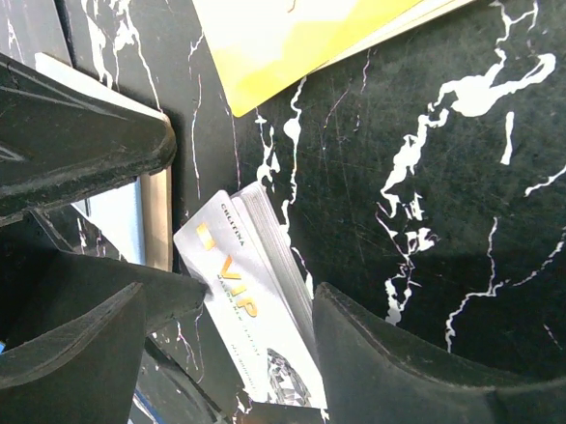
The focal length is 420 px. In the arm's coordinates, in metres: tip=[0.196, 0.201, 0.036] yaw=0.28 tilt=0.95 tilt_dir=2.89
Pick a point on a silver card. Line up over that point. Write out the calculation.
Silver card: pixel (250, 291)
Spot straight below the gripper: (260, 275)
Error right in the image ~ -0.006 m
Error up in the image ~ -0.011 m
Image right, in the arm's axes = (cos(yaw), sin(yaw)) = (cos(0.28), sin(0.28)) = (0.961, 0.276)
Image up, in the arm's axes = (-sin(yaw), cos(yaw)) = (-0.276, 0.961)
Move = error right * image right + error up * image up = -0.006 * (0.961, 0.276) + (-0.011) * (-0.276, 0.961) = (-0.003, -0.012) m
New position = tip + move = (0.196, 0.201) + (-0.003, -0.012) = (0.193, 0.189) m
Distance to move = sqrt((-0.003)**2 + (-0.012)**2) = 0.012 m
Lined up already (within 0.02 m)? 0.012 < 0.02, so yes
